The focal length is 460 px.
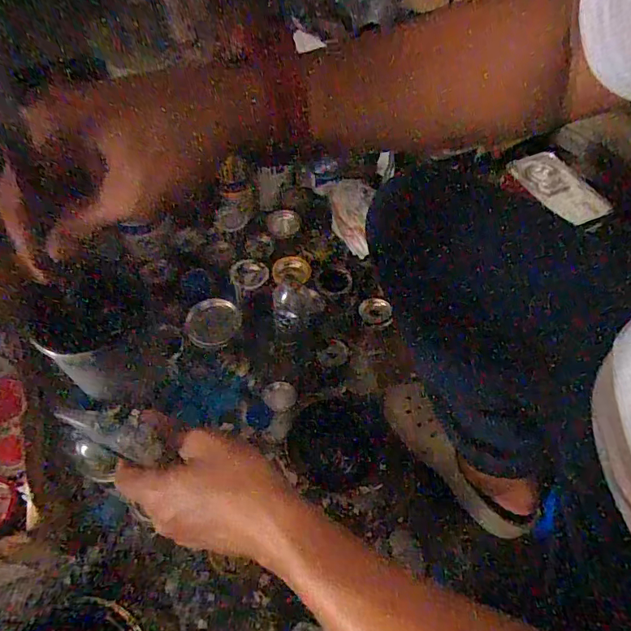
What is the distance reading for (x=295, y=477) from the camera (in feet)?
2.39

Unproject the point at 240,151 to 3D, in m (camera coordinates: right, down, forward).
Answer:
(-0.130, -0.285, 0.790)

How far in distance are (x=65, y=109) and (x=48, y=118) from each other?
0.04 m

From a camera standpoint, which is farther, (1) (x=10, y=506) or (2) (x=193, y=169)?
(2) (x=193, y=169)

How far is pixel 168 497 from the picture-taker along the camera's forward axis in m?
0.31

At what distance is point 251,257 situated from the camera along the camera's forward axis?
2.880 ft

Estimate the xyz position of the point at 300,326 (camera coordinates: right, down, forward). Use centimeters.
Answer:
(-2.7, 1.9, 80.1)

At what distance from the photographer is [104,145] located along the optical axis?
0.74 m

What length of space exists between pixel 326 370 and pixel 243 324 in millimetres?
167

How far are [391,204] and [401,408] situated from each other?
34.5 cm

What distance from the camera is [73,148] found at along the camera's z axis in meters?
0.73

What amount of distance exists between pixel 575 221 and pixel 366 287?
1.180ft

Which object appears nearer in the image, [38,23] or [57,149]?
[38,23]

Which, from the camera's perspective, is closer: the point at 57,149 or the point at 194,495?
the point at 194,495

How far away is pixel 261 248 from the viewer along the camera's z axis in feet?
2.92

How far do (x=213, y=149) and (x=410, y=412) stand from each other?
562mm

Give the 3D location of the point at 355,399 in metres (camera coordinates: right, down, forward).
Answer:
(0.068, 0.145, 0.781)

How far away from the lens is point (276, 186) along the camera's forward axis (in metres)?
0.87

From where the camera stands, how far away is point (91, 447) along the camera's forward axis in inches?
26.93

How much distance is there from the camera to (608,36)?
253mm

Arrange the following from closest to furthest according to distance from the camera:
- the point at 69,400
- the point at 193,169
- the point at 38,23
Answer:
the point at 38,23
the point at 69,400
the point at 193,169

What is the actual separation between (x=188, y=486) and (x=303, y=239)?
658 mm

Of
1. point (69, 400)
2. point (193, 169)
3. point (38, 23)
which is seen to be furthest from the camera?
point (193, 169)
